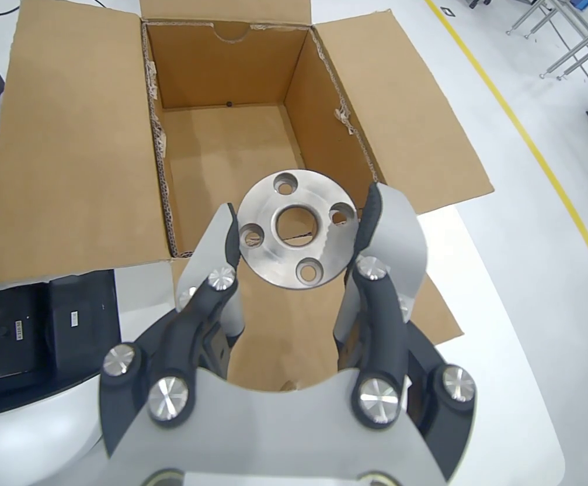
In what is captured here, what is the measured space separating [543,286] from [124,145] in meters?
1.946

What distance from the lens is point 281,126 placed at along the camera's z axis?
48.5cm

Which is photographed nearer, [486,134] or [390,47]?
[390,47]

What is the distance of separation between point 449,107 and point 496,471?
522mm

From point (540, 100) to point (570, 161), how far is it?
0.581 m

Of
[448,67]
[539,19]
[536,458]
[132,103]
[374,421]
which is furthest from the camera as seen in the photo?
[539,19]

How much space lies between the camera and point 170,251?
236 millimetres

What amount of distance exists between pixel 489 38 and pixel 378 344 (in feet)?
10.722

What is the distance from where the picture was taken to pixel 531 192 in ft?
5.563

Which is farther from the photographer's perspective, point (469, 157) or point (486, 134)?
point (486, 134)

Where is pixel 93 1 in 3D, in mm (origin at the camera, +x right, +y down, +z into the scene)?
(-1015, -1206, 1171)

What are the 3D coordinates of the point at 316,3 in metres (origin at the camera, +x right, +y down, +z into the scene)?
(0.140, -1.561, 1.647)

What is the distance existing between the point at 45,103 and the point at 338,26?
36.8 cm

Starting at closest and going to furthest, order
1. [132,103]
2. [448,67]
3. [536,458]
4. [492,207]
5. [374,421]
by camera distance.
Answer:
[374,421]
[132,103]
[536,458]
[492,207]
[448,67]

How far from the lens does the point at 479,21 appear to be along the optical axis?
7.426ft

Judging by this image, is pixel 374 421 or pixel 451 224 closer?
pixel 374 421

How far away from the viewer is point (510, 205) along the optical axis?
159.8cm

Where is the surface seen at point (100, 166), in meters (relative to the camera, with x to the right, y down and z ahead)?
(-0.168, -0.063, 0.224)

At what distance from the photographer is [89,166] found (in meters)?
0.220

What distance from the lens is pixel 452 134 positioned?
1.078ft

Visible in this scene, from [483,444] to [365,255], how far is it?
0.515 meters

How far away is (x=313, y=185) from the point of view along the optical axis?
0.411 ft

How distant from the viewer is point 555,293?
1.495 m
